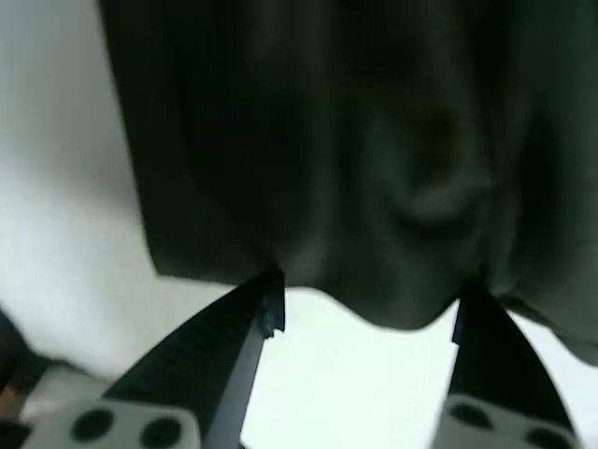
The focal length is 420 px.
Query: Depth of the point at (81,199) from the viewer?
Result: 12 centimetres
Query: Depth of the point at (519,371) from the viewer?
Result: 9 centimetres
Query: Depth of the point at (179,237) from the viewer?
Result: 12 centimetres
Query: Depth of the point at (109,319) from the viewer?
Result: 15 centimetres
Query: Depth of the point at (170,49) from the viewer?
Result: 9 centimetres
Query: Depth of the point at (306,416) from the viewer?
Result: 17 centimetres
